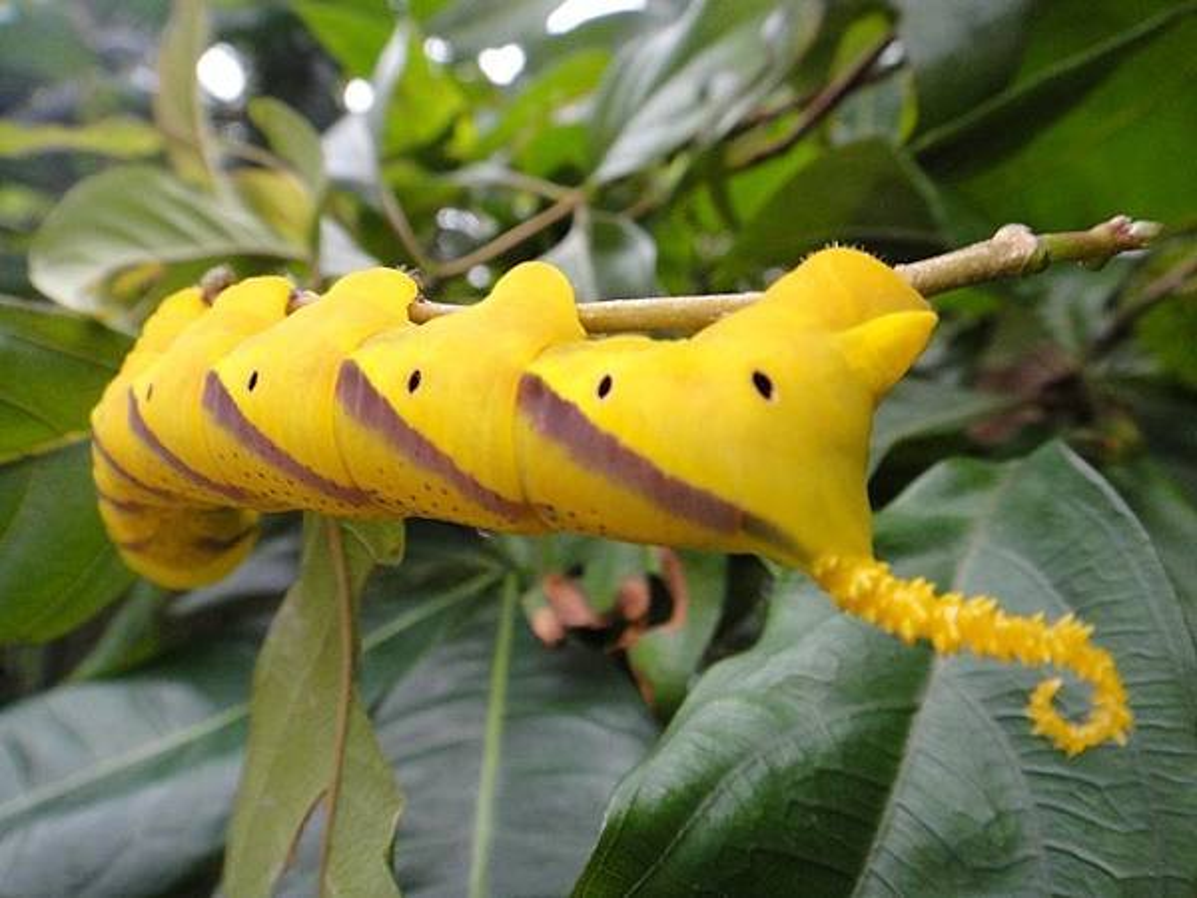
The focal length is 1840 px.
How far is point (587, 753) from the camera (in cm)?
22.3
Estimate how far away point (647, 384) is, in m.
0.149
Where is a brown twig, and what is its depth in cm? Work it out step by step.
Pixel: (920, 276)
Edges: (411, 318), (1154, 234)
Size in pixels = sqrt((1154 - 411)**2 + (318 - 234)**2) = 748 px
Real size ~ 6.0 cm
Depth = focal length * real size / size in pixels = 1840 * 6.0 / 748 = 14.8 cm
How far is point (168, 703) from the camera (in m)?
0.251
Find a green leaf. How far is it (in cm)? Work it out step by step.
Pixel: (138, 234)
Edges: (30, 250), (302, 248)
Size in pixels = sqrt((302 - 30)**2 + (250 - 248)**2) = 272 px
Real size ~ 4.2 cm
Depth = focal length * real size / size in pixels = 1840 * 4.2 / 272 = 28.4 cm
